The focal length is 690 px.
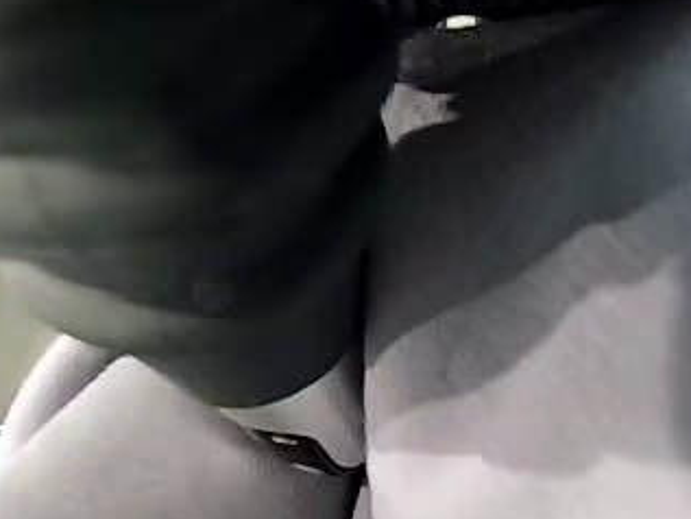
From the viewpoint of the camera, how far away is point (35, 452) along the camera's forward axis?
0.312ft

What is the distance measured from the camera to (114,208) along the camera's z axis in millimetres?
63

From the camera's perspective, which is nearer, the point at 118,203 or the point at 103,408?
the point at 118,203

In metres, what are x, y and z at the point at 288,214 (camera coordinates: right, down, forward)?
(-0.005, -0.004, 0.068)

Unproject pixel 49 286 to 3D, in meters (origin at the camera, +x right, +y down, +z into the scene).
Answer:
(-0.028, 0.003, 0.073)

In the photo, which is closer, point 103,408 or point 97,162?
point 97,162

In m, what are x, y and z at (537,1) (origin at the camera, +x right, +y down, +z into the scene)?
(0.023, -0.030, 0.085)

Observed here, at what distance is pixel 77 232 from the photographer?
0.211 ft

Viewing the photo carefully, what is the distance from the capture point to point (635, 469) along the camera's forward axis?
0.071 metres

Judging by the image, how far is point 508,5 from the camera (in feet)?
0.274

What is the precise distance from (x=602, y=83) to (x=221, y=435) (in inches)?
2.59

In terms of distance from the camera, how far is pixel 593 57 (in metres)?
0.084

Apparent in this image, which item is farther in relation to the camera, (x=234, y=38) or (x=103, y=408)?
(x=103, y=408)

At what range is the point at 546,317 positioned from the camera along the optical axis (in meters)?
0.084

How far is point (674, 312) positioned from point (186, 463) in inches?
2.56

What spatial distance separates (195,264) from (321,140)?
16mm

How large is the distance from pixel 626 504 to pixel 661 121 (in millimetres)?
43

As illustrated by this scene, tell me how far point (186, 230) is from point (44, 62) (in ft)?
0.052

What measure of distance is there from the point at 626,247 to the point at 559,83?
0.86 inches

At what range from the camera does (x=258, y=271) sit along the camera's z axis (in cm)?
7.2

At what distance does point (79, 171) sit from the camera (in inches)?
2.40
